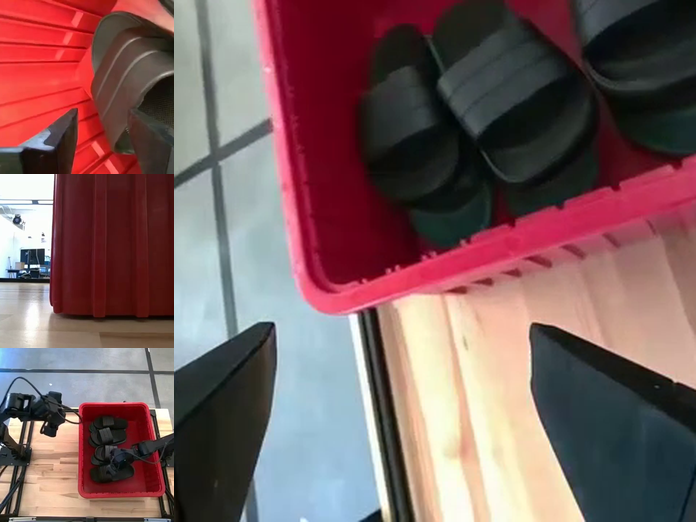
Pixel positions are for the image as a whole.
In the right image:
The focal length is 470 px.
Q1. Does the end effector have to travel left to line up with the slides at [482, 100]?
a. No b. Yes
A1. a.

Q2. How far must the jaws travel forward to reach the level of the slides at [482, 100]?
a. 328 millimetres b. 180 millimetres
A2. a.

